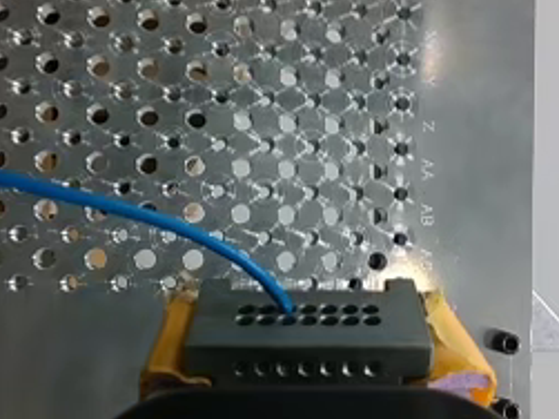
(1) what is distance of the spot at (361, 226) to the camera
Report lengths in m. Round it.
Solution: Roughly 0.29 m.
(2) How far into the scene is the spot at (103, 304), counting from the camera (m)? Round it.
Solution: Approximately 0.28 m.
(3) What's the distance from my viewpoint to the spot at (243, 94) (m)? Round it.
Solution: It's 0.29 m away.
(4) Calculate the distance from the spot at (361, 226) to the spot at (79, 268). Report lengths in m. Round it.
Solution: About 0.12 m apart.
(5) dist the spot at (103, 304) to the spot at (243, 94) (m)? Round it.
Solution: roughly 0.11 m
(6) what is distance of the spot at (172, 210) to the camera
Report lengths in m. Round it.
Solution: Estimated at 0.28 m.
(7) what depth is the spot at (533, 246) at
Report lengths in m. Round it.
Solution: Roughly 0.30 m.
